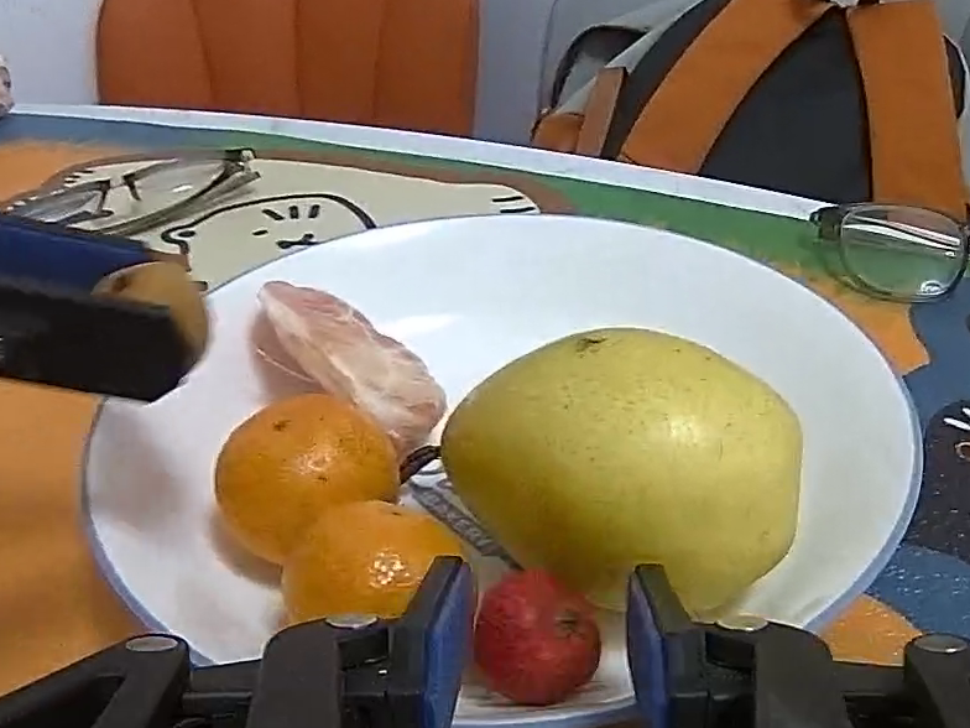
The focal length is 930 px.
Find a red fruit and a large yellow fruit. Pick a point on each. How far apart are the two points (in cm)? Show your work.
Red fruit: at (536, 639), depth ≈ 17.1 cm
Large yellow fruit: at (604, 456), depth ≈ 18.0 cm
Difference across the image ≈ 3.7 cm
Depth difference = 18.0 − 17.1 = 0.9 cm
Distance = √(difference across the image² + depth difference²) = √(3.7² + 0.9²) = 3.8 cm
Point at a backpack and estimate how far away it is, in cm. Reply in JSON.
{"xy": [811, 92], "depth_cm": 65.3}
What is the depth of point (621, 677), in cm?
17.7
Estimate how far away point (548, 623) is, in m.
0.173
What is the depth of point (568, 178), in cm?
45.9
